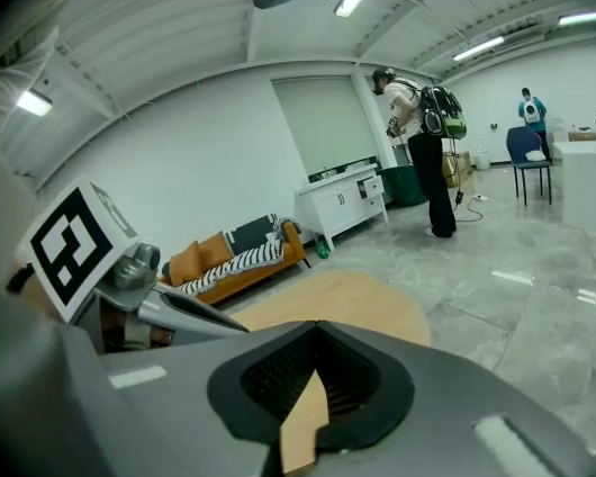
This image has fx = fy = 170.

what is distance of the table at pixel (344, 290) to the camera 0.44 m
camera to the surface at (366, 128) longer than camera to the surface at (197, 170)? yes
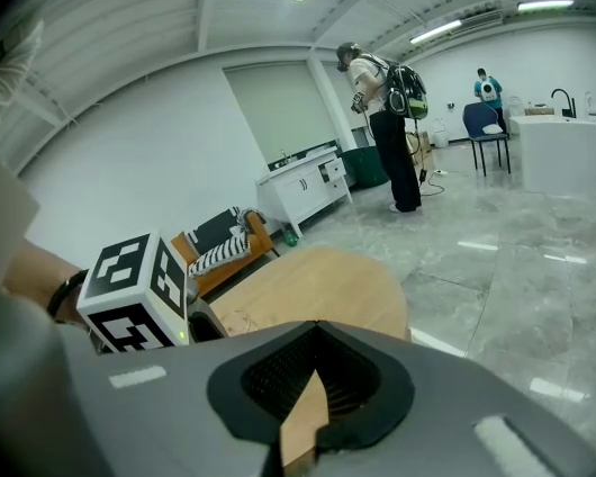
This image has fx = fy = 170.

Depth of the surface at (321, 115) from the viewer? 2.42 m
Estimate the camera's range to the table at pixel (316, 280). 0.37 m
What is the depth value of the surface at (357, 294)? 0.28 m
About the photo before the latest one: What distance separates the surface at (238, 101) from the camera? 1.77 m
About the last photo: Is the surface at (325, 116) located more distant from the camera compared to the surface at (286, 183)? yes
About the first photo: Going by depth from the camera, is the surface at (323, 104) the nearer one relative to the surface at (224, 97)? no
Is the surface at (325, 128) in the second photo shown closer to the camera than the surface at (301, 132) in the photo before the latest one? no
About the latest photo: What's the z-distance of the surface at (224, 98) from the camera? 1.66 m
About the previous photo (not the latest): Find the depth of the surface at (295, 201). 2.13 m
